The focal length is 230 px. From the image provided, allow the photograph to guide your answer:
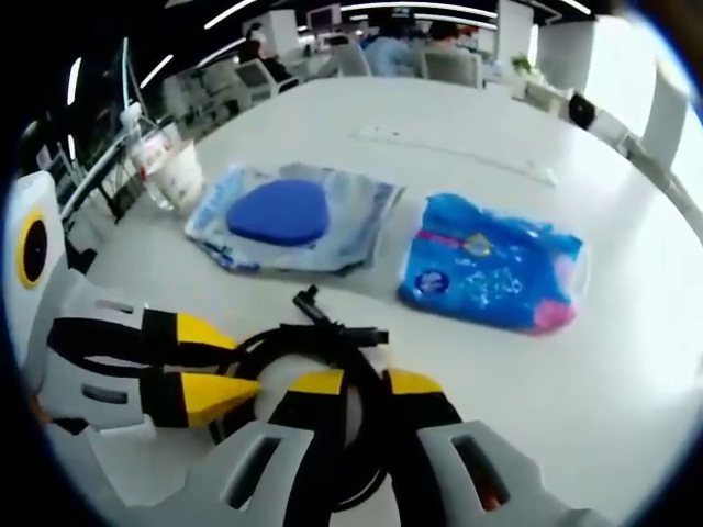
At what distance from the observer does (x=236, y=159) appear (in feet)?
0.997

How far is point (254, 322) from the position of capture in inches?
5.80

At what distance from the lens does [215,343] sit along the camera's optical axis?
0.346ft

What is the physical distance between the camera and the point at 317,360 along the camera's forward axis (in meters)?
0.132

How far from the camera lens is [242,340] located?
0.458 ft

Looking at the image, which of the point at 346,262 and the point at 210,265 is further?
the point at 210,265

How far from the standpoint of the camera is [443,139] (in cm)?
27.9

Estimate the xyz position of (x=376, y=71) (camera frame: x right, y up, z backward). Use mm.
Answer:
(107, 1469, -1288)

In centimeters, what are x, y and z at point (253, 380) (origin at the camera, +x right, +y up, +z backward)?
(-6.6, -6.9, -11.8)

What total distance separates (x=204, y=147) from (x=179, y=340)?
507mm

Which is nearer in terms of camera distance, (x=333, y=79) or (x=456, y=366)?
(x=456, y=366)

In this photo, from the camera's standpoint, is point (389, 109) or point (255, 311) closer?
point (255, 311)

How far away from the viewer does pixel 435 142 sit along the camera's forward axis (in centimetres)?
27.4

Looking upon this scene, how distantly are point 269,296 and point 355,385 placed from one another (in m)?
0.086

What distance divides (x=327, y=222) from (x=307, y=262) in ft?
0.136

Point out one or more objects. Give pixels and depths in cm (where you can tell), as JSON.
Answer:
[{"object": "blue printed packet", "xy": [491, 271], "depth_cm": 13.6}, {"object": "coiled black cable", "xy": [313, 340]}]

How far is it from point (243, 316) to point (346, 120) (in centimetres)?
35.4

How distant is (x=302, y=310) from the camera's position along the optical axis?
143mm
